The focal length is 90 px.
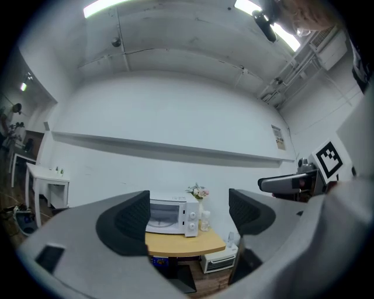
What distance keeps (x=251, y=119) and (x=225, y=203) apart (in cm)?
142.7

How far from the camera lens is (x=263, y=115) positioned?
4.959 feet

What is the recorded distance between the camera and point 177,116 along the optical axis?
109.8 cm

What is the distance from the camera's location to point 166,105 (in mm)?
1138

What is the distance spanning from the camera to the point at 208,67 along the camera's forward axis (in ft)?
4.470

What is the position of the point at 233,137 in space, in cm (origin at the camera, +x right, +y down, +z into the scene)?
(61.4, -15.2, 112.8)

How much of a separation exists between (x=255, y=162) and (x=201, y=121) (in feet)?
3.612

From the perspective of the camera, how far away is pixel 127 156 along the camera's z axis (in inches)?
38.63

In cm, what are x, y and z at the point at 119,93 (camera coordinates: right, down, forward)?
(-113.0, -91.0, 110.4)

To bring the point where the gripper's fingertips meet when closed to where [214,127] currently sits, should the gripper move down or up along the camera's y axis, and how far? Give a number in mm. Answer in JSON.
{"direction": "up", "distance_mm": 334}

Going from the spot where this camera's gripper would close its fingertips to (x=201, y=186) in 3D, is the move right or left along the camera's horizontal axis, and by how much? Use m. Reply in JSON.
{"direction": "right", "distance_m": 0.153}

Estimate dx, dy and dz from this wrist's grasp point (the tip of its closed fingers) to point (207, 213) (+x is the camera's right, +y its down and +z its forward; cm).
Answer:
(13.1, 41.6, 43.7)

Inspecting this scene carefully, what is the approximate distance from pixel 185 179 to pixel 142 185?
1.642 ft

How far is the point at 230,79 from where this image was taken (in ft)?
5.020

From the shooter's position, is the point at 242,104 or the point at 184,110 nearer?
the point at 184,110

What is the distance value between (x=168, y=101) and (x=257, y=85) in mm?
2075

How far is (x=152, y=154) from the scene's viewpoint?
1043mm

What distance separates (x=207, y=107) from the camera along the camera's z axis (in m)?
1.244

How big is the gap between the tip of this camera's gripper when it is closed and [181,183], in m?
0.946

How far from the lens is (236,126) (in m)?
1.210

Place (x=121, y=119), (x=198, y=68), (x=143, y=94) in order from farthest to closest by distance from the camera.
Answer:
(x=198, y=68) → (x=143, y=94) → (x=121, y=119)

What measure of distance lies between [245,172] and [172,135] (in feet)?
3.808

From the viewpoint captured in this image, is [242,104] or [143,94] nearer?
[143,94]

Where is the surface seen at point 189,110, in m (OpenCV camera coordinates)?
(0.024, -0.536, 1.166)

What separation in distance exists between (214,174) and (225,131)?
23.55 inches

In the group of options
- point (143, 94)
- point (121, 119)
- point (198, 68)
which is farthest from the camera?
point (198, 68)

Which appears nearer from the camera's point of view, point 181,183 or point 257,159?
point 181,183
